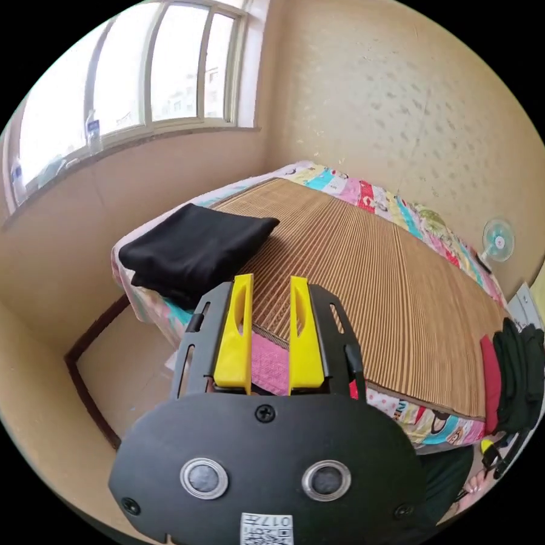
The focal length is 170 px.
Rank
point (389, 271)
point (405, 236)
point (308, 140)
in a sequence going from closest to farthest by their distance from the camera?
1. point (389, 271)
2. point (405, 236)
3. point (308, 140)

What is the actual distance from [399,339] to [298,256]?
41.4 centimetres

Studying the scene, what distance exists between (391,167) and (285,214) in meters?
1.49

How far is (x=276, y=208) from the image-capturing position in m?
0.81

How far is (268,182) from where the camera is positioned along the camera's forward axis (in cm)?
105.7

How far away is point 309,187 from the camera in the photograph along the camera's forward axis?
1111 millimetres

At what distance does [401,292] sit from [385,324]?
0.19 meters

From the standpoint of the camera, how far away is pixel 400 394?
275mm

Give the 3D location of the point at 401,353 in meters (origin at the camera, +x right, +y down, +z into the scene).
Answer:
(0.347, 0.214, 0.351)

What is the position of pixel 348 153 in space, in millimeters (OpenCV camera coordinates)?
(791, -1253, 1452)

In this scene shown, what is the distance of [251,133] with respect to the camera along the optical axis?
1.52 metres

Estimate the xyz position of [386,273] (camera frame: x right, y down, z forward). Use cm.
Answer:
(43.9, 0.0, 57.7)

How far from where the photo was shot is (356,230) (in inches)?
30.35

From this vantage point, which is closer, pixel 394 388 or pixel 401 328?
pixel 394 388

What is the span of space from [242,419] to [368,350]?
0.43 meters

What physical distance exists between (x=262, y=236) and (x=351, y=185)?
1.32 meters

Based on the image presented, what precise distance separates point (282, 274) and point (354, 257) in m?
0.31

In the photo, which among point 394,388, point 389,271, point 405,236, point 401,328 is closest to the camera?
point 394,388

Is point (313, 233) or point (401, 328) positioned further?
point (313, 233)

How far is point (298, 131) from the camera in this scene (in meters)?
1.55

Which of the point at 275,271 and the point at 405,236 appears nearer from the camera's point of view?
the point at 275,271

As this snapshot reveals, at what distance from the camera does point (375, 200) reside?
1.19 m

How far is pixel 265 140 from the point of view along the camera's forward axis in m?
1.72
